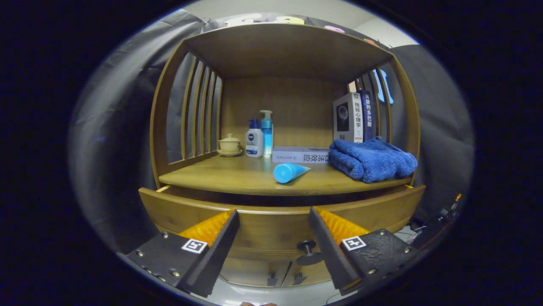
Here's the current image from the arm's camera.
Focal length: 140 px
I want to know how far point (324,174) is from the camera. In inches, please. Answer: 10.0
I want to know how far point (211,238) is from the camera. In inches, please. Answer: 3.2
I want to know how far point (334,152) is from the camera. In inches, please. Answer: 12.5
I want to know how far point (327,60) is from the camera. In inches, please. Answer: 12.5
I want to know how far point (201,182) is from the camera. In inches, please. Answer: 7.8
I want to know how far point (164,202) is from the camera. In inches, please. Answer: 5.5
